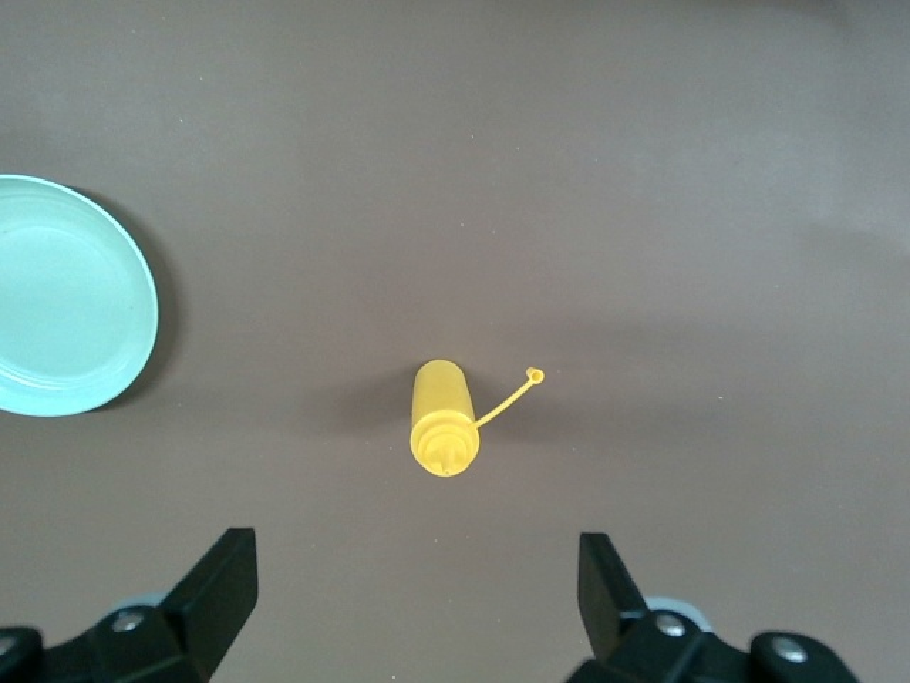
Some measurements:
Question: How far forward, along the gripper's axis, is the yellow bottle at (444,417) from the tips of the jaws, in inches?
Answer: 8.3

